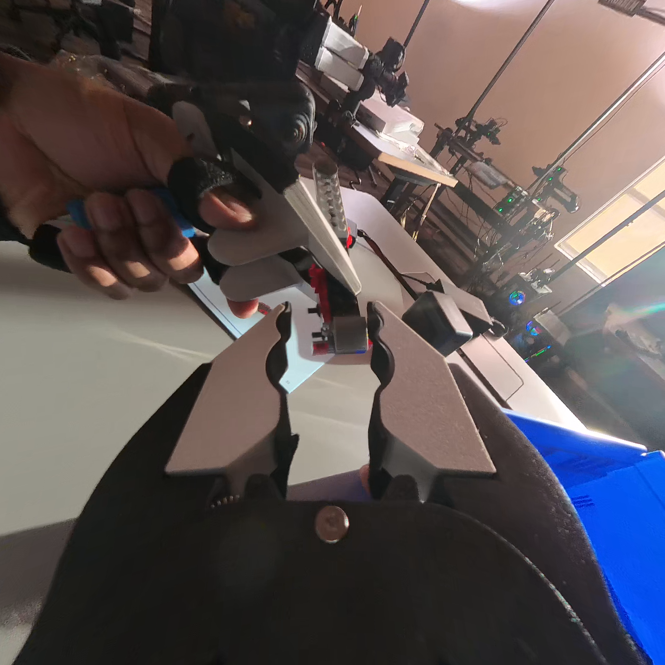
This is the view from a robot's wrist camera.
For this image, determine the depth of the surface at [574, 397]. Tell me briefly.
Roughly 226.2 centimetres from the viewpoint.

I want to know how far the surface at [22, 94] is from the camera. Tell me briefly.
Approximately 12.3 centimetres.

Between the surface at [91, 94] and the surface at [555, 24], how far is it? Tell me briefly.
approx 428.8 centimetres

